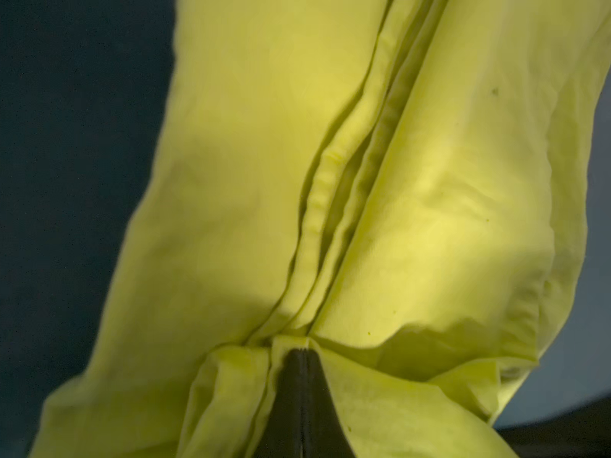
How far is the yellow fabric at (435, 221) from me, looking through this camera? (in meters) 0.107 m.
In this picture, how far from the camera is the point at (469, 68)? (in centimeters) 9.4 cm.
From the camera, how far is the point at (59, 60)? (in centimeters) 6.8 cm.
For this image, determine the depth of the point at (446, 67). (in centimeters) 9.2 cm.
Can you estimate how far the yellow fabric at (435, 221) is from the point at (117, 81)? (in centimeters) 12.0 cm.
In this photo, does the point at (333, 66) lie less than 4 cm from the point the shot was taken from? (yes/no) No.
